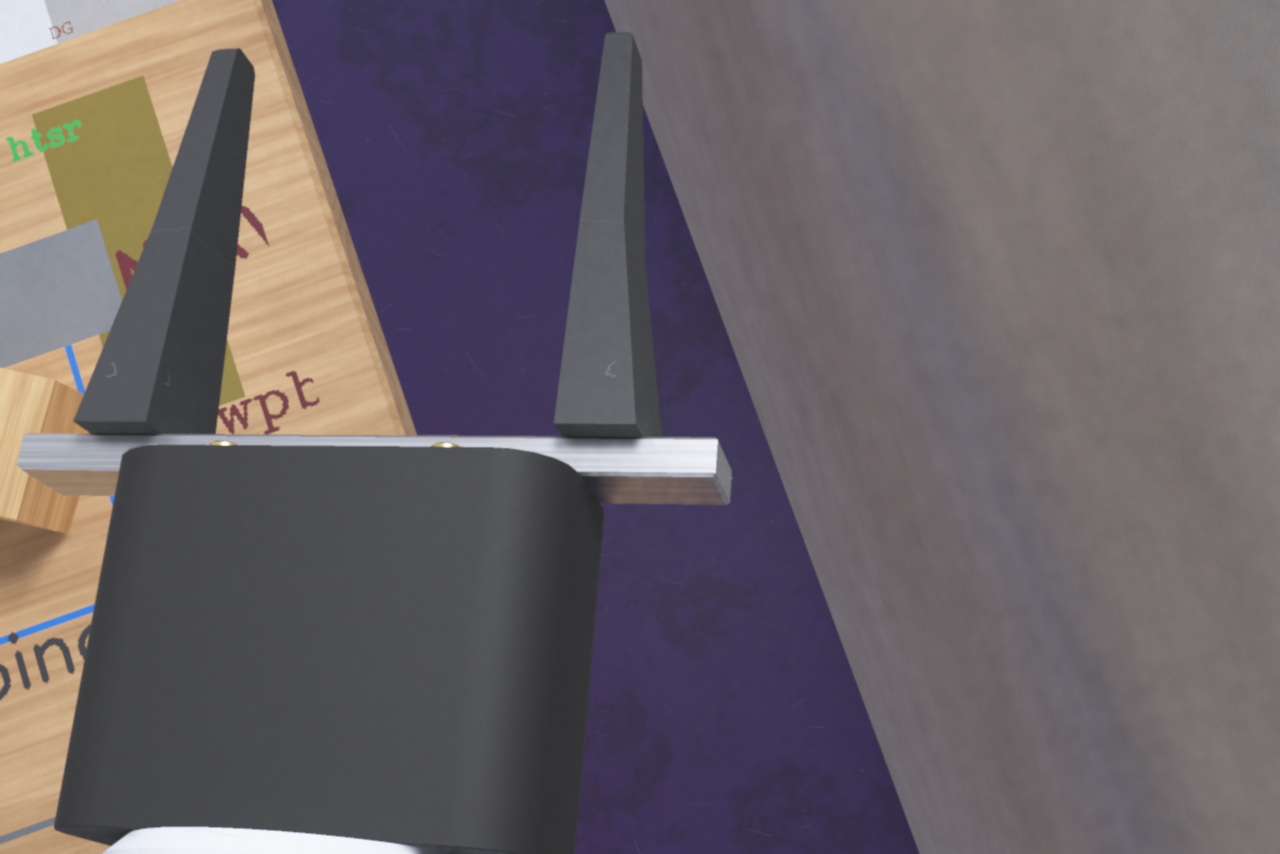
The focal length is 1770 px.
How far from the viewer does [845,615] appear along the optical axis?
110.0 centimetres

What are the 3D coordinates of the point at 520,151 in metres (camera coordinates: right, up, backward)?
(-0.086, 0.197, -1.270)

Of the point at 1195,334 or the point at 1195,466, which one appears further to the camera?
the point at 1195,466

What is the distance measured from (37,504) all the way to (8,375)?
0.110 ft

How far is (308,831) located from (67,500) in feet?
0.87

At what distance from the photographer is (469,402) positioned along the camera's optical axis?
1.24m

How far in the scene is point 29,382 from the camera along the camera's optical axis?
1.465ft

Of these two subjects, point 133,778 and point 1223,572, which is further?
point 1223,572

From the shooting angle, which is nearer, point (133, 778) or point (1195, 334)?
point (133, 778)

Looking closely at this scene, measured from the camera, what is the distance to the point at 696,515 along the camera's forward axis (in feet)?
4.01

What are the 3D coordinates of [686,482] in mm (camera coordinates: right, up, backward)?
(7, -8, -255)

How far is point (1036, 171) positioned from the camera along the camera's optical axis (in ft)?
1.11

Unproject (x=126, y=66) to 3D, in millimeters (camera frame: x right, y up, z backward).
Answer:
(-144, 101, -498)

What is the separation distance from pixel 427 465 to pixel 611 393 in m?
0.03

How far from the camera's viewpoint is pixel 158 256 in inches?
11.02

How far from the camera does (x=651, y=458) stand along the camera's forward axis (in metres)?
0.25

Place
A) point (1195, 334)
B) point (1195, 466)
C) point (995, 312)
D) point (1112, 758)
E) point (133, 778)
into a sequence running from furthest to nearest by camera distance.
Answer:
1. point (1112, 758)
2. point (995, 312)
3. point (1195, 466)
4. point (1195, 334)
5. point (133, 778)

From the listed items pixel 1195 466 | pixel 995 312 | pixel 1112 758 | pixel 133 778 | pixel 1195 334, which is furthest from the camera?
pixel 1112 758

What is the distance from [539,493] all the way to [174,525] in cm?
5.3

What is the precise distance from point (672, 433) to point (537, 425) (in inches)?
3.71

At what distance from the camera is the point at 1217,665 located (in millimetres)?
336

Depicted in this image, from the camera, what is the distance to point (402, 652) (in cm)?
23.9

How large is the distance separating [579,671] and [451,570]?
1.06 inches
